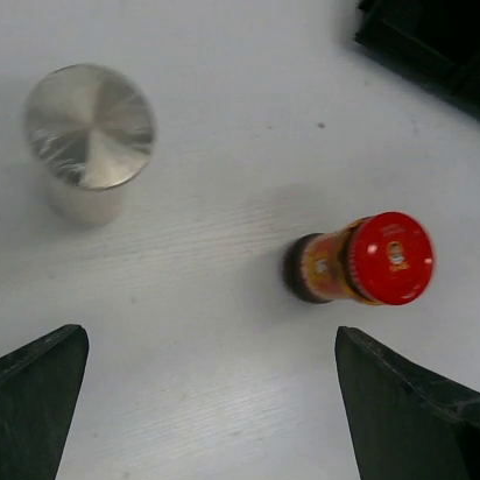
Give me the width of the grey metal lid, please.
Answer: 6.6cm
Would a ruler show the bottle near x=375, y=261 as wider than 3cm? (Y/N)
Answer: Y
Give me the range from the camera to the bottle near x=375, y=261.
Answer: 30.7cm
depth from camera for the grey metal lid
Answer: 24.1cm
